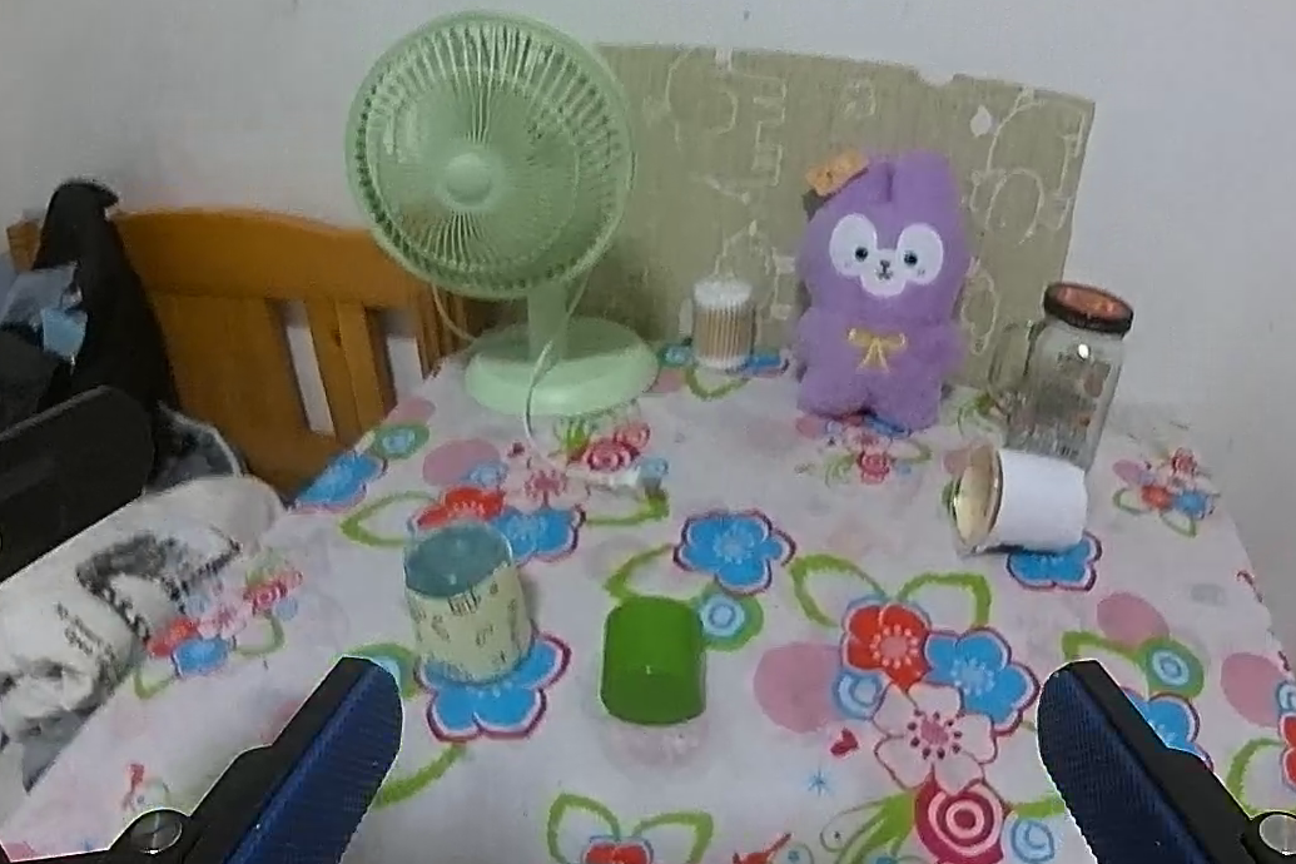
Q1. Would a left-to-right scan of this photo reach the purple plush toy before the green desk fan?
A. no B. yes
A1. A. no

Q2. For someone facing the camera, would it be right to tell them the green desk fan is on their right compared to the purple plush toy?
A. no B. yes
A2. B. yes

